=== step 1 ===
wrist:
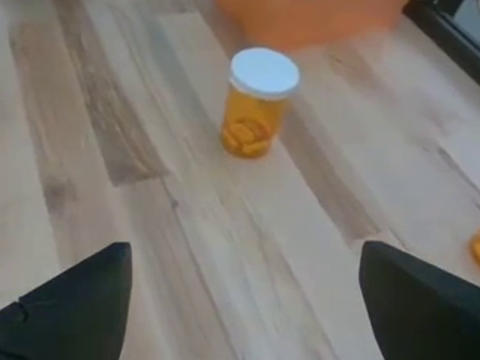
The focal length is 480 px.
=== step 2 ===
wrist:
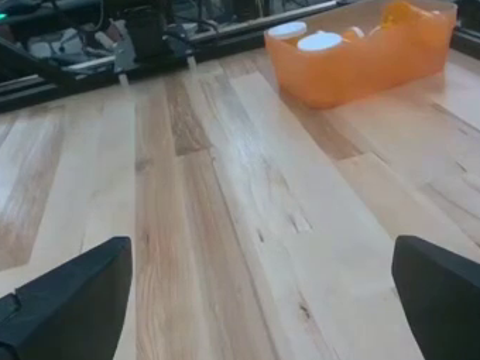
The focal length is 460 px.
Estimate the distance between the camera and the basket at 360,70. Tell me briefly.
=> The depth is 48.8 cm.
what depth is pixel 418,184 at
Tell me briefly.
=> It's 35.5 cm away.
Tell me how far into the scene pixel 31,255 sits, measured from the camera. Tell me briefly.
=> 36.7 cm, roughly.
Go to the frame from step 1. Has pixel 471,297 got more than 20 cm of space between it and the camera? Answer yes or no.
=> No.
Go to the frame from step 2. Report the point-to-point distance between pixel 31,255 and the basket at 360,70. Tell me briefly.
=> Straight line: 36.9 cm.
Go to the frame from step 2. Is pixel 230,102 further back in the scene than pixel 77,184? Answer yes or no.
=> Yes.
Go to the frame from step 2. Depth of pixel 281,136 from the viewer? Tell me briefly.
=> 46.1 cm or so.
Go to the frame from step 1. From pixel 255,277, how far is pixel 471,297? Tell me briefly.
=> Roughly 21.9 cm.
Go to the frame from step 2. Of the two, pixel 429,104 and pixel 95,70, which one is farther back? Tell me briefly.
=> I think pixel 95,70.
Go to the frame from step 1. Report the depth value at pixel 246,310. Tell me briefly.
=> About 27.6 cm.
